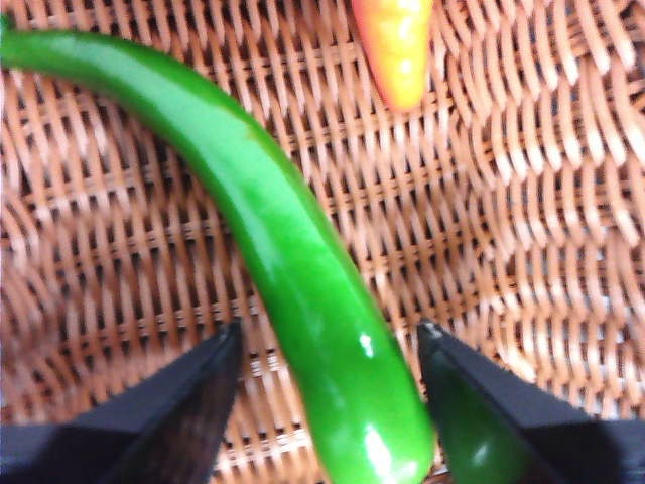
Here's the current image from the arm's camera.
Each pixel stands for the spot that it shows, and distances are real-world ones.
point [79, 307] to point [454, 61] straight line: 13.6 centimetres.
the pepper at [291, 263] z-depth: 10.9 centimetres.
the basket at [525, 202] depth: 13.5 centimetres.
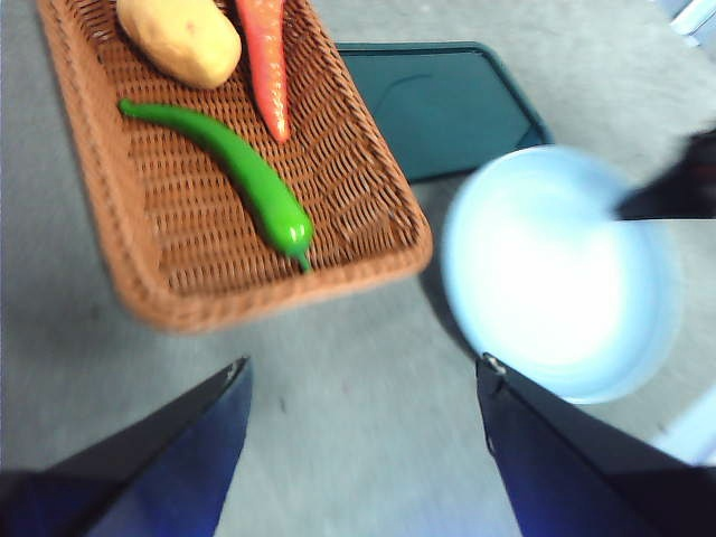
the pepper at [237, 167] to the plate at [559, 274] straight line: 28.7 centimetres.
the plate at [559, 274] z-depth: 44.7 centimetres.
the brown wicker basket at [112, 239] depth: 25.6 centimetres.
